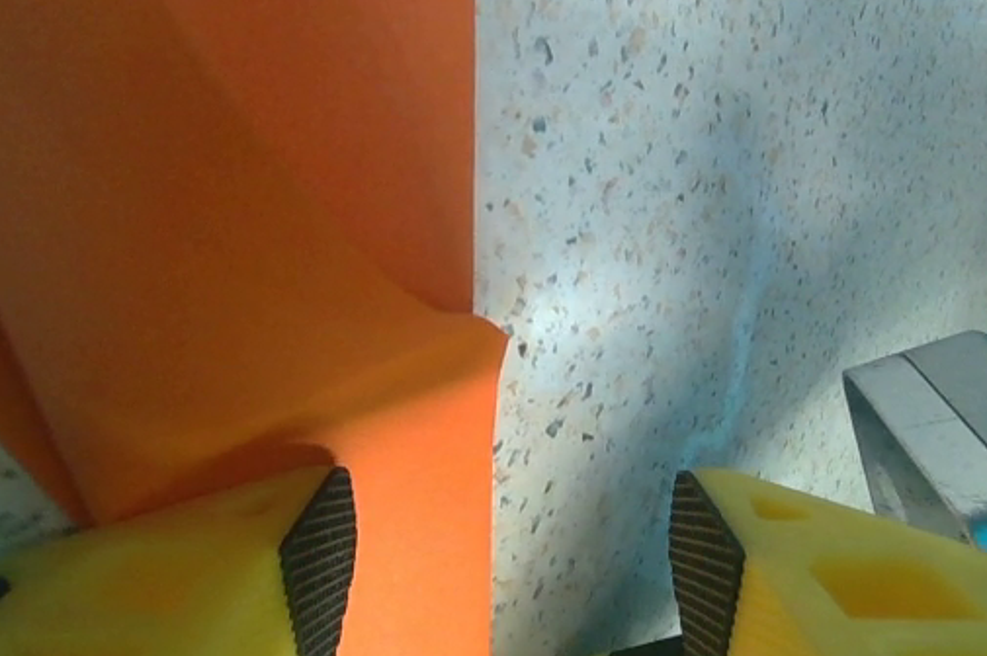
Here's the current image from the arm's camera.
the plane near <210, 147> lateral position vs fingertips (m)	left 0.030
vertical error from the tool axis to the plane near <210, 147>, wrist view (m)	up 0.045
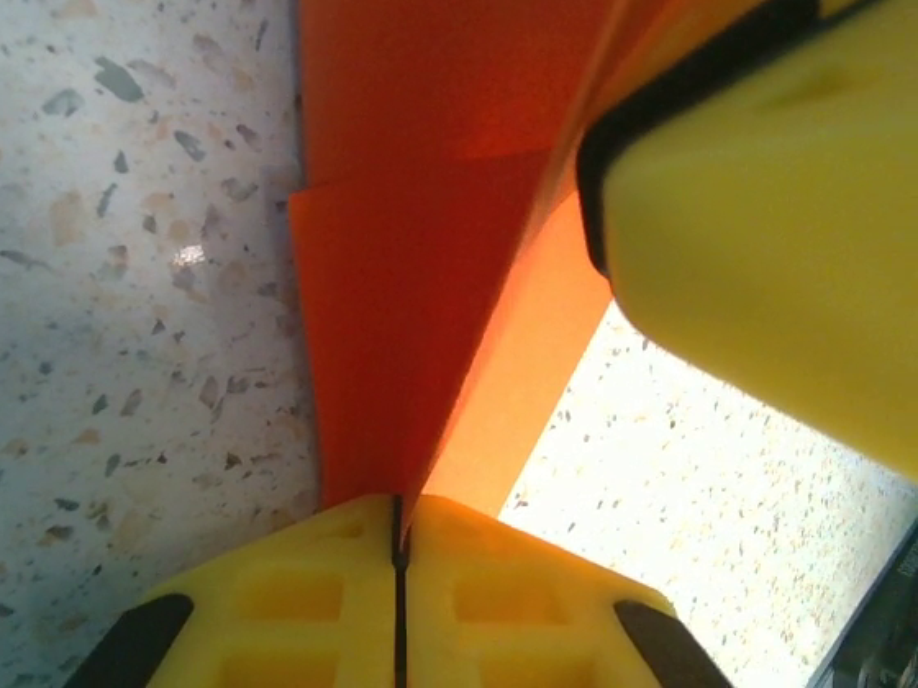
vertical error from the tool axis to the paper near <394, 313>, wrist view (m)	up 0.034
